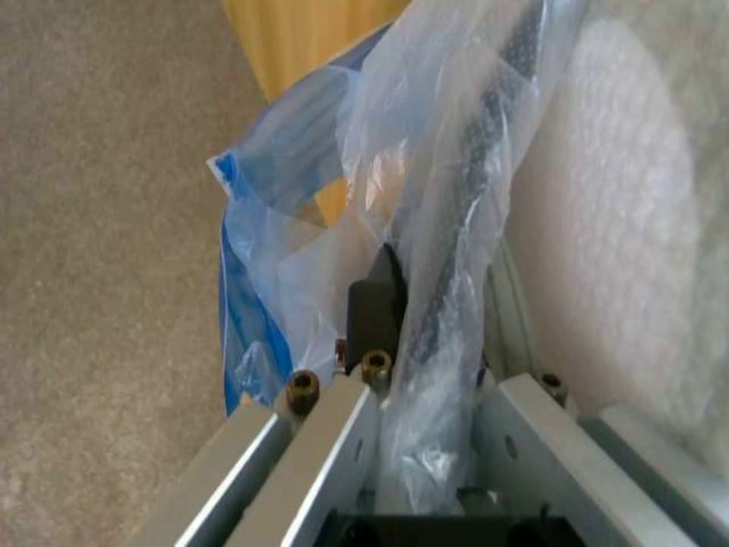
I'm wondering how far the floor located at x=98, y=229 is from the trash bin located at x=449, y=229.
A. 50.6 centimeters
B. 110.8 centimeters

A

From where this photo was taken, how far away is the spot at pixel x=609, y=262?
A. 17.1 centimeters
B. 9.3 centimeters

B

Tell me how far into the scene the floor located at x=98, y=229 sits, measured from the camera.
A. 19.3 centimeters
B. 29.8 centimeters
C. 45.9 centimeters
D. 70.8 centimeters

C

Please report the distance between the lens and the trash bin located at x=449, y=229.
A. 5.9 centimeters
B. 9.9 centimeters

B

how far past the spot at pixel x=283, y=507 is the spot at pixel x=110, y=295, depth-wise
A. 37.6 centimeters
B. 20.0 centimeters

A

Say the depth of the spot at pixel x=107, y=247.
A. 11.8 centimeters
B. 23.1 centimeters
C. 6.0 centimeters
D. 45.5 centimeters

D

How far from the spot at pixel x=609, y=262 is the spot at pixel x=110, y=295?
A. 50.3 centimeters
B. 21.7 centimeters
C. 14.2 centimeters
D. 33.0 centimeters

A

